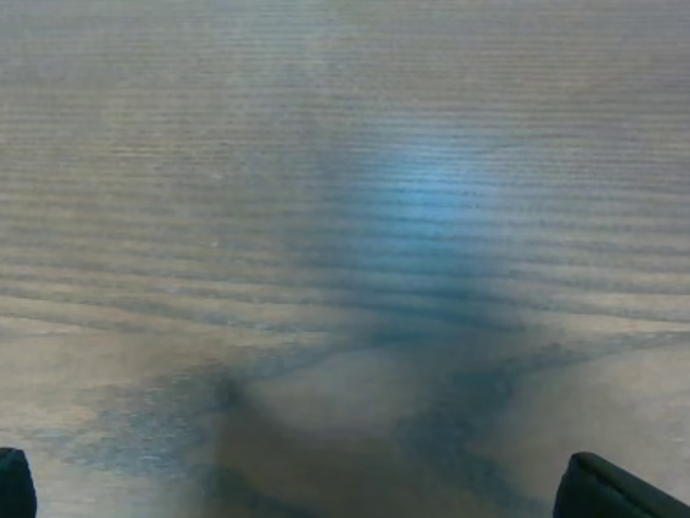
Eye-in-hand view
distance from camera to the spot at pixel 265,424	0.18 m.
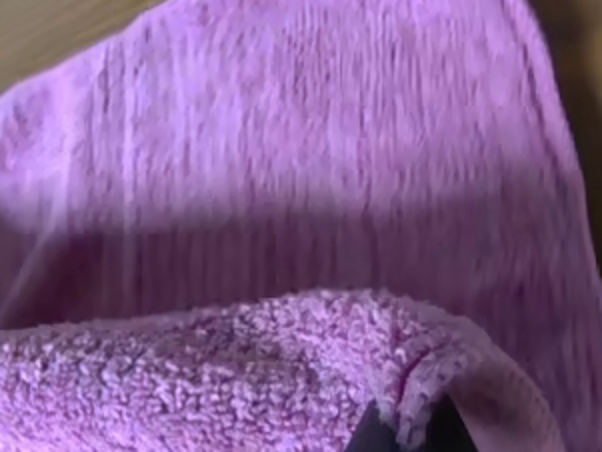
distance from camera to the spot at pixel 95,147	0.25 m.
